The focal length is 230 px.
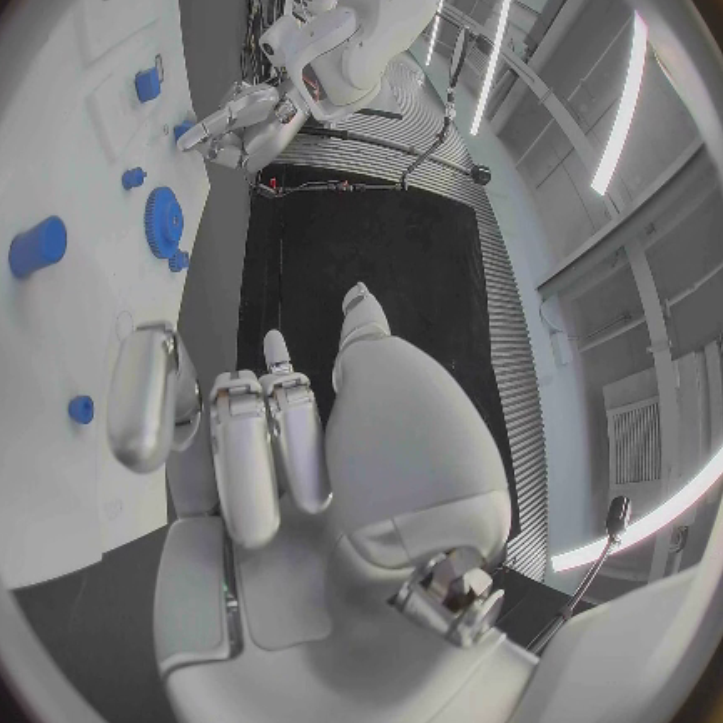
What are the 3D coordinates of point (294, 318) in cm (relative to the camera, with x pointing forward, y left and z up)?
(85.0, 26.1, 13.5)

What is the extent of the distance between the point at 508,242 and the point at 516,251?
4.36 inches

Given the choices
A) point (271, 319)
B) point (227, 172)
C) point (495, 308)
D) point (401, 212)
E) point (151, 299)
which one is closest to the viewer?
point (151, 299)

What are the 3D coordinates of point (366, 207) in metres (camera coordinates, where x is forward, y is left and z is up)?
(1.014, -0.030, 0.608)

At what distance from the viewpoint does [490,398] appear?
119.5 cm

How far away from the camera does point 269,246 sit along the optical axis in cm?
83.8

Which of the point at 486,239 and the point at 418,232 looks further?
the point at 486,239

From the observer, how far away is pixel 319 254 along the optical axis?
90.9 cm

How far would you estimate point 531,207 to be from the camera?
197.3 cm

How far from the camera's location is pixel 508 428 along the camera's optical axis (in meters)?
1.236

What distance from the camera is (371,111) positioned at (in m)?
0.507

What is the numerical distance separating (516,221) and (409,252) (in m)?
1.613

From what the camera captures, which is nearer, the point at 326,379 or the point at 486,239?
the point at 326,379

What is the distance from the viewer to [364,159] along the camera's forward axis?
1.027 meters

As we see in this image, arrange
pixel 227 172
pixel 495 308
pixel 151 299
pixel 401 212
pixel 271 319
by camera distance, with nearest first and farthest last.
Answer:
pixel 151 299 < pixel 227 172 < pixel 271 319 < pixel 401 212 < pixel 495 308

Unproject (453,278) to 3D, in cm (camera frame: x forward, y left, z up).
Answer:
(117.2, -51.8, 36.8)

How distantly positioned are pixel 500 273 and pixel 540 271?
76.5cm

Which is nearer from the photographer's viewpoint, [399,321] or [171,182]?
[171,182]

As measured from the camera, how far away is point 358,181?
950 millimetres

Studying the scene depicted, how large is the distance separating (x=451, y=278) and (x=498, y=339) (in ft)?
1.615

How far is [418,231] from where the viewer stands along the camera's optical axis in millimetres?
1110

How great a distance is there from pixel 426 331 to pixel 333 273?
0.496m

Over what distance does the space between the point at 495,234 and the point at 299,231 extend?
1504 millimetres
